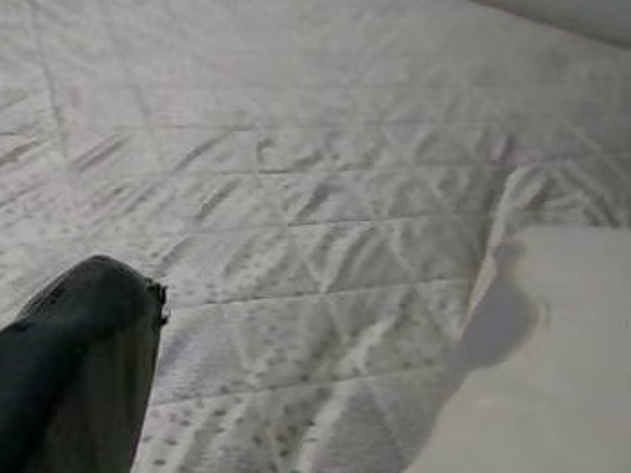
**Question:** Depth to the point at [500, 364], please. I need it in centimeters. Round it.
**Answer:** Around 46 cm

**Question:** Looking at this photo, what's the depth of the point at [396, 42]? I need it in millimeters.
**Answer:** Around 1146 mm

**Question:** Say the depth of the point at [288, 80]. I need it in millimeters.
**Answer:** Around 996 mm

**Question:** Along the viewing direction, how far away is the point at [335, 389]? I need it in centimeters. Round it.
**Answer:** Around 59 cm

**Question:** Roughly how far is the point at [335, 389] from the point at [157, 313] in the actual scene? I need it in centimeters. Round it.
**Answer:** Around 51 cm

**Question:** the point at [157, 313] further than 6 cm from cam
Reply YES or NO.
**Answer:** YES

